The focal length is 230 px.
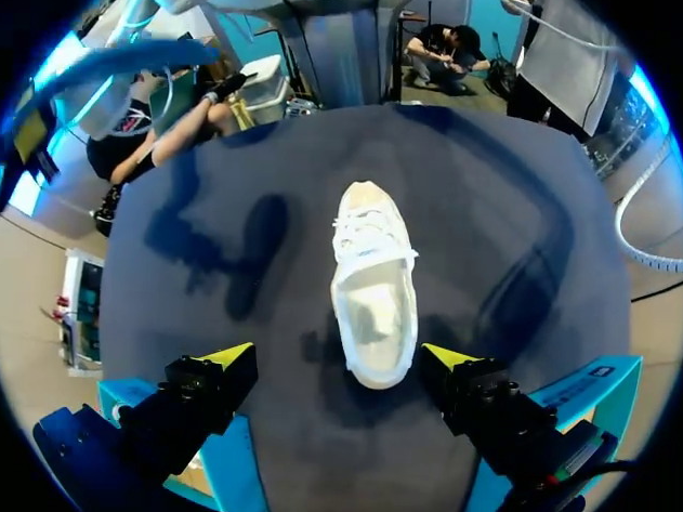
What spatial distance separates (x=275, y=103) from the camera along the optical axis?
1.332 m

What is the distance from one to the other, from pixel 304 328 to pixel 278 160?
0.335m

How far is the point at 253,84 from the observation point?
1145 millimetres

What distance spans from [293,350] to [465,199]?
1.274 feet

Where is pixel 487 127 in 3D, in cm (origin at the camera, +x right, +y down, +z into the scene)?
(35.1, -31.2, 40.4)

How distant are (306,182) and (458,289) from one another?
0.323m

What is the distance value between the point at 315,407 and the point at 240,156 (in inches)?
20.97

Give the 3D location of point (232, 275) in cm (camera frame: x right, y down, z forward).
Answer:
(-19.7, 3.4, 38.0)

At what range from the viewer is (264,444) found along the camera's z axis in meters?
0.284

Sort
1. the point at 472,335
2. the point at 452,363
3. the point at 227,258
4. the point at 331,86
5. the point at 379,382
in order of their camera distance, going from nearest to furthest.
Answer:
1. the point at 452,363
2. the point at 379,382
3. the point at 472,335
4. the point at 227,258
5. the point at 331,86

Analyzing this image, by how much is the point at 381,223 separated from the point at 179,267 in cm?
42.6

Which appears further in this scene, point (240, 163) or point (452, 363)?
point (240, 163)

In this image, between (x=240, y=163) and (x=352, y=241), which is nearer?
(x=352, y=241)

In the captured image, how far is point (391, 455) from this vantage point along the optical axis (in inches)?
10.06

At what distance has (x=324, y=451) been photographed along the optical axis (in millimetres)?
271

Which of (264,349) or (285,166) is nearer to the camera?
(264,349)

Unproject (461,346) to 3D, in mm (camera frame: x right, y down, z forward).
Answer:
(183, 137, 294)

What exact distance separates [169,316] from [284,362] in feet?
0.939

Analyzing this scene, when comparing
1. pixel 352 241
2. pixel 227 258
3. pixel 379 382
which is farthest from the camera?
pixel 227 258

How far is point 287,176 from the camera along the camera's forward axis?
421mm

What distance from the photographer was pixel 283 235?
386mm

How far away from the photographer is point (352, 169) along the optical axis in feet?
1.332

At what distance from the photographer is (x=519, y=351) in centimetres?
27.1
